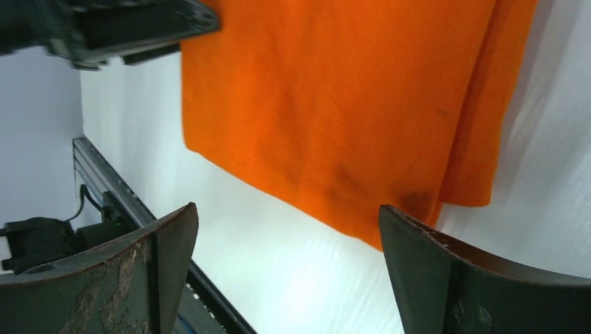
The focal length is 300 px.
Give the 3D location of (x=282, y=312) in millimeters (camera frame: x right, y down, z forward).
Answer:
(-11, 124, 260)

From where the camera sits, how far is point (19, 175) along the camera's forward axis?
1.996 feet

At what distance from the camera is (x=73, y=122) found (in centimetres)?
63.6

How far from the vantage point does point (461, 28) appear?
0.410ft

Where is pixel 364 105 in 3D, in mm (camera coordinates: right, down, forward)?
(36, -34, 160)

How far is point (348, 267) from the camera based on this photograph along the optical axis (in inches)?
8.07

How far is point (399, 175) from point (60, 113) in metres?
0.716

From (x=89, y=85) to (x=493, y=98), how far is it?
2.007 feet

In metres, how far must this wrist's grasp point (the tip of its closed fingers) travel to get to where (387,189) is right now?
0.055

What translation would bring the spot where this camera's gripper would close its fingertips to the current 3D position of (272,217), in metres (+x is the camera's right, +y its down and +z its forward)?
(-0.016, 0.020, 0.102)

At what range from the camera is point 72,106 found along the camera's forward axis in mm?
622

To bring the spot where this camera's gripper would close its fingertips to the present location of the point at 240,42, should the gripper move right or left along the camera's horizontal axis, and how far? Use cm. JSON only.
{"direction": "left", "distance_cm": 3.3}

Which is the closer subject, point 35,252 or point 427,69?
point 427,69

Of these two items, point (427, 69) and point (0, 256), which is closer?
point (427, 69)

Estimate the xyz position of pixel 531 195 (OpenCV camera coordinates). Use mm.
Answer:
(104, 12, 132)

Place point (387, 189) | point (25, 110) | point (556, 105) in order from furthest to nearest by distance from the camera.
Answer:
point (25, 110)
point (387, 189)
point (556, 105)

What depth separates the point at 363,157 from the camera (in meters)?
0.165

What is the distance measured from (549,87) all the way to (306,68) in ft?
0.381

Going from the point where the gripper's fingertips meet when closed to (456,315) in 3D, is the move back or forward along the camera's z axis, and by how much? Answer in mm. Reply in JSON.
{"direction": "back", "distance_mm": 69}

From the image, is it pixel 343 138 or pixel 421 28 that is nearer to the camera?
pixel 421 28

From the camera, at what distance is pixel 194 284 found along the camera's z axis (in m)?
0.366

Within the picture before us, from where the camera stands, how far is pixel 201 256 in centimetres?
34.5

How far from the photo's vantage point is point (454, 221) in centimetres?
15.5

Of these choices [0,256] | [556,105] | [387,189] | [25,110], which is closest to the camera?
[556,105]

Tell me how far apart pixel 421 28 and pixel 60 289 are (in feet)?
0.509

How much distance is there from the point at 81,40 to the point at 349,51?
0.149m
